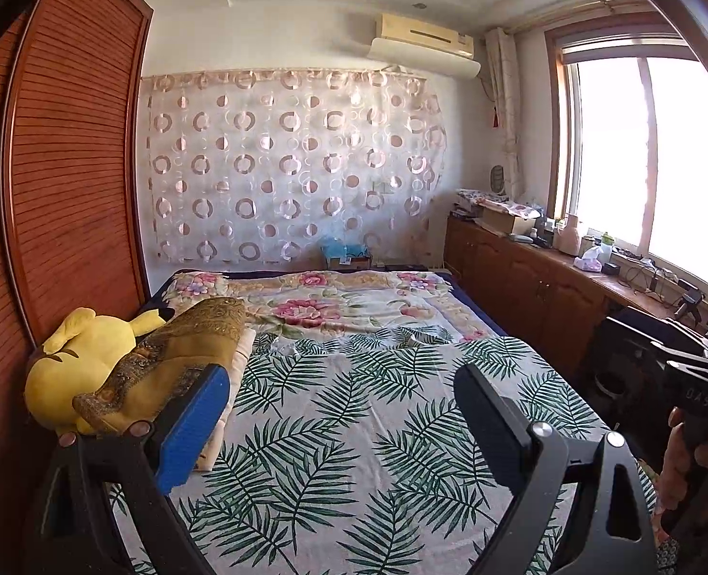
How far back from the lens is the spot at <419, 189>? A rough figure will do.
Roughly 214 centimetres.
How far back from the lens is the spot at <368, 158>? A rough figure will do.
Roughly 199 centimetres.
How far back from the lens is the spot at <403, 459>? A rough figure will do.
Roughly 29 centimetres.
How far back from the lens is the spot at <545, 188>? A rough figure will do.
Roughly 170 centimetres.
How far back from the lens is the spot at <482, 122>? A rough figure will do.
Roughly 206 centimetres.
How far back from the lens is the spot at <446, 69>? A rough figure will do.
Roughly 176 centimetres.
